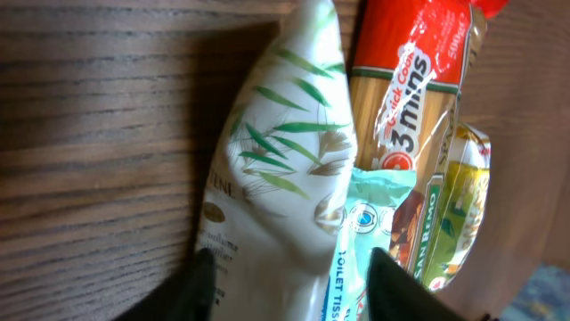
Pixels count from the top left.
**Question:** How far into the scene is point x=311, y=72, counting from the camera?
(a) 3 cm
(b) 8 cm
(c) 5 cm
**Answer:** (b)

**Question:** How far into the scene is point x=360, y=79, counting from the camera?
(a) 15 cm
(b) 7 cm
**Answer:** (a)

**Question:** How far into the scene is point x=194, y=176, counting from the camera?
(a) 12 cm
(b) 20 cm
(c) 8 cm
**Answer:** (a)

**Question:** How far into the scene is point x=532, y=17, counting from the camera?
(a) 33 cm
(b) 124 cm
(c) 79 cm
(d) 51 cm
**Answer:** (a)

